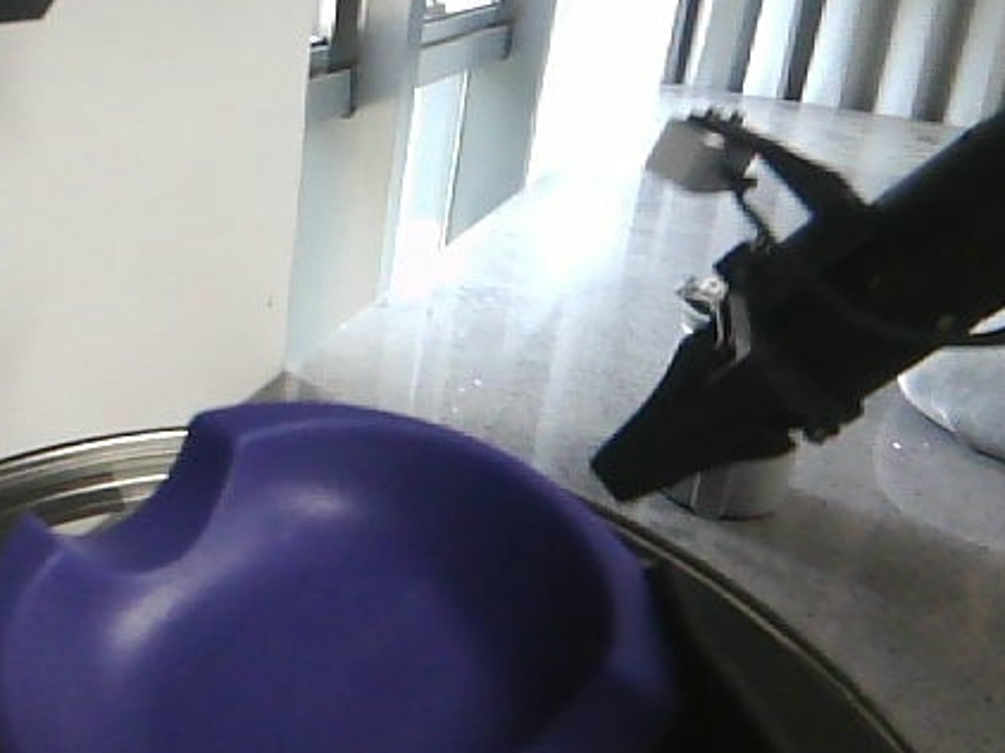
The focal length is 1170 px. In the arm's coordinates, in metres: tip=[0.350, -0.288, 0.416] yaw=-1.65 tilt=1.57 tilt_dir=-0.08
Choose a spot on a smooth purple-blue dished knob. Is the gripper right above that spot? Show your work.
Smooth purple-blue dished knob: pixel (356, 682)
Spot straight below the gripper: (328, 636)
Error right in the picture ≈ 0.001 m
Error up in the picture ≈ -0.017 m
Picture right, in the arm's axes = (cos(yaw), sin(yaw)) = (cos(-1.65), sin(-1.65)) = (-0.079, -0.997)
Picture up, in the arm's axes = (-sin(yaw), cos(yaw)) = (0.997, -0.079)
Move = error right * picture right + error up * picture up = 0.001 * (-0.079, -0.997) + (-0.017) * (0.997, -0.079) = (-0.017, 0.000) m
New position = tip + move = (0.350, -0.288) + (-0.017, 0.000) = (0.333, -0.288) m
Distance to move = sqrt((-0.017)^2 + 0.000^2) = 0.017 m
Lined up (within 0.02 m)? 0.017 < 0.02, so yes
